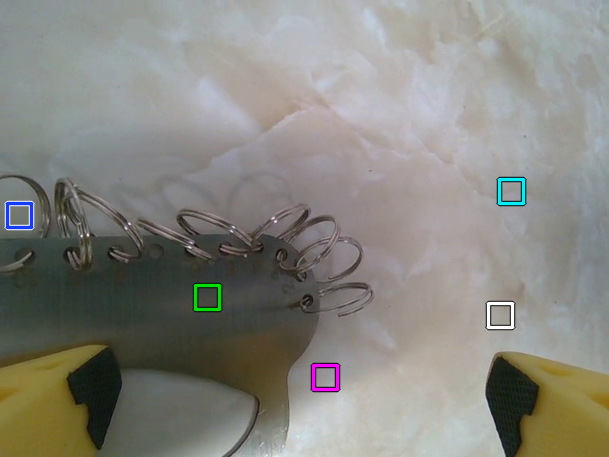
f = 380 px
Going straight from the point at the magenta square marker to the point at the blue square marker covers 10.0 cm.
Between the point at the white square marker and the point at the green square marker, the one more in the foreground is the point at the green square marker.
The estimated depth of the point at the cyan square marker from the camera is 18.8 cm.
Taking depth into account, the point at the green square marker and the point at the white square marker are 13.3 cm apart.
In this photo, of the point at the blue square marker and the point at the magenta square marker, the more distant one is the point at the magenta square marker.
